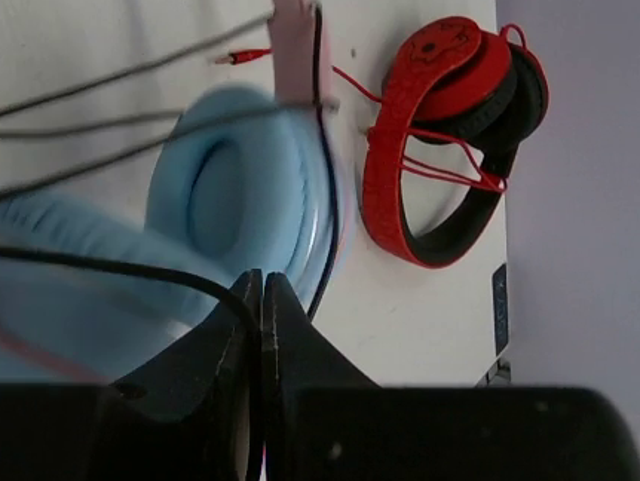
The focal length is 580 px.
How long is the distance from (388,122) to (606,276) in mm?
330

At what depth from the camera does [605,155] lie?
1.778 feet

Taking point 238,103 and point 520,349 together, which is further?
point 520,349

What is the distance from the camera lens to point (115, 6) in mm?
269

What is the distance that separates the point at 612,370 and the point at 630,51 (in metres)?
0.333

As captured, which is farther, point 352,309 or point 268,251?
point 352,309

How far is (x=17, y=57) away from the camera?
239 mm

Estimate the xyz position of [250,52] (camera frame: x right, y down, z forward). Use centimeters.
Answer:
(-4.1, -10.9, 33.1)

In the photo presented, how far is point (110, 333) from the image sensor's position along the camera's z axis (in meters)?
0.179

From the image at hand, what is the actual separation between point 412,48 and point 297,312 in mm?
339

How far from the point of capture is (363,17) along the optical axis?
0.406 metres

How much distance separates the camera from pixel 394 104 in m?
0.395

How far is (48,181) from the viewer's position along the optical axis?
10.22 inches

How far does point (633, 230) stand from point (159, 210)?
1.596 ft

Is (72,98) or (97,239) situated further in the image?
(72,98)

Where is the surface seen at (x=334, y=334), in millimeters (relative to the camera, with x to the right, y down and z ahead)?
(10, 71, 443)

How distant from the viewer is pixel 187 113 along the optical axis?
219 millimetres

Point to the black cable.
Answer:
(34,254)

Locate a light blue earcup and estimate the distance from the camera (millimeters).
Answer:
(242, 187), 198 millimeters
